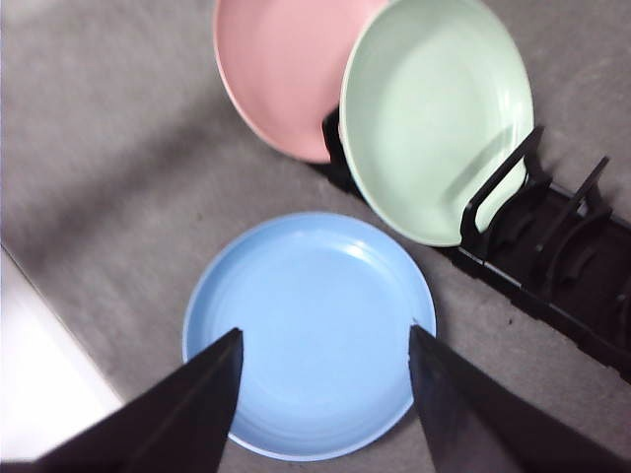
The camera is separated from the green plate at (434,118) by 15.0 inches.
The depth of pixel (254,18) is 16.0 inches.
Checking the blue plate at (311,330) against pixel (17,126), the farther from the camera turns out to be pixel (17,126).
The white floor at (39,385) sits 14.7 inches from the camera.
